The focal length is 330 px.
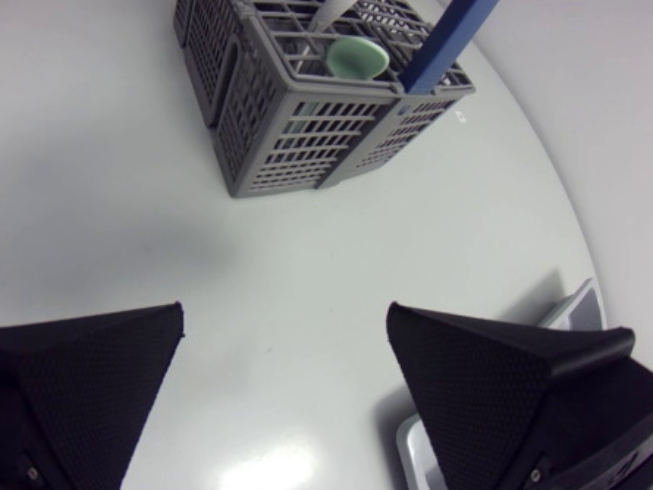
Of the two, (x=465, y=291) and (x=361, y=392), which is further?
(x=465, y=291)

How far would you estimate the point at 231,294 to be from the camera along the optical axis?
0.20 m

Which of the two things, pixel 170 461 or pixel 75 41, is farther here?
pixel 75 41

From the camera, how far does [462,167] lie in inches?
14.16

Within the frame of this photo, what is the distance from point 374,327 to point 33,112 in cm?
31.7

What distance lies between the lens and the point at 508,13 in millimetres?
476

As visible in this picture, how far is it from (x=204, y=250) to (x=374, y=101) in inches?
5.39

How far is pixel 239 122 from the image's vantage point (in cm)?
17.9

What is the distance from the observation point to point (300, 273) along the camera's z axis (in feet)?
0.75

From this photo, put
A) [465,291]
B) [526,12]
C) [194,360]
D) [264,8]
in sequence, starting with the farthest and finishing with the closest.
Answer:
[526,12], [465,291], [194,360], [264,8]

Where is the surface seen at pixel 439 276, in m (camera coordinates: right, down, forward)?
(0.101, 0.029, 0.286)

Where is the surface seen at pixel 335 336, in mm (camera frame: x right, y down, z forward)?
(7, 63, 226)

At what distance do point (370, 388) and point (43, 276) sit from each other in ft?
0.77

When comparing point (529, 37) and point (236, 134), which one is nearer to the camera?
point (236, 134)

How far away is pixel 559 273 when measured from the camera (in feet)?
1.33

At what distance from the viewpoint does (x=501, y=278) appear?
330 mm

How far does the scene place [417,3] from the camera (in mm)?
514

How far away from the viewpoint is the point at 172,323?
90 mm

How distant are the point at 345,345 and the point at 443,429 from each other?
0.517ft

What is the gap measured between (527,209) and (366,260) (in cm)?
30.2

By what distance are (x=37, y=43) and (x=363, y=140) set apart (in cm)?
31.5

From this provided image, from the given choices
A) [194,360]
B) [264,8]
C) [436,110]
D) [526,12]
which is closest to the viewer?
[264,8]

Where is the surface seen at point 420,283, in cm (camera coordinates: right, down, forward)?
(8.0, 3.3, 27.4)
